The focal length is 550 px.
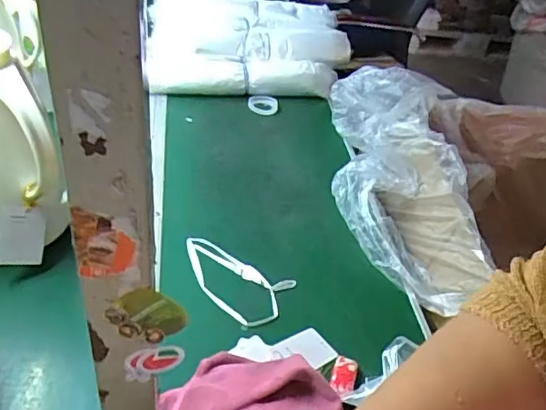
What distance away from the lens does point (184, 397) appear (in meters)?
0.53

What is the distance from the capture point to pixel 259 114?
43.11 inches

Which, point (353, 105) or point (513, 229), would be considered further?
point (513, 229)

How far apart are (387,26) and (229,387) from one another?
184.6cm

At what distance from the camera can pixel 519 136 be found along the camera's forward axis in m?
1.04

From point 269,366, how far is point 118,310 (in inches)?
12.75

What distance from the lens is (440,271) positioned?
0.74 meters

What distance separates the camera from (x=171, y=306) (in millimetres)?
253

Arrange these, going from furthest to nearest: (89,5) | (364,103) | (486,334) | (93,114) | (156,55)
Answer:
(156,55)
(364,103)
(486,334)
(93,114)
(89,5)

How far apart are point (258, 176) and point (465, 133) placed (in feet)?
1.38

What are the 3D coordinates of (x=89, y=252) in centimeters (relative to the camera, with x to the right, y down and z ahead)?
(-7.7, 2.0, 23.0)

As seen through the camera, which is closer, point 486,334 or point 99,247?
point 99,247

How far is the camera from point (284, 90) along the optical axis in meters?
1.15

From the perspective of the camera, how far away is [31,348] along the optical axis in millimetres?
598

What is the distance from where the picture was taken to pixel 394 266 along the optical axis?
729mm

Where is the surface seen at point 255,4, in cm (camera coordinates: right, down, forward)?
(-4.0, -45.8, 127.1)

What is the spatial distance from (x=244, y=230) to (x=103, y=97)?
0.60 meters

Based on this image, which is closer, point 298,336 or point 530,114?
point 298,336

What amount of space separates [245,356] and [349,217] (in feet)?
1.00

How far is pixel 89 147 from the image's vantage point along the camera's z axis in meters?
0.20

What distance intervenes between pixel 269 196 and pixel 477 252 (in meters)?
0.33

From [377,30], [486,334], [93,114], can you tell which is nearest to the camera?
[93,114]

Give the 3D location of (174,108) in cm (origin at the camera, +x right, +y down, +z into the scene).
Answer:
(-18.6, -18.1, 104.5)
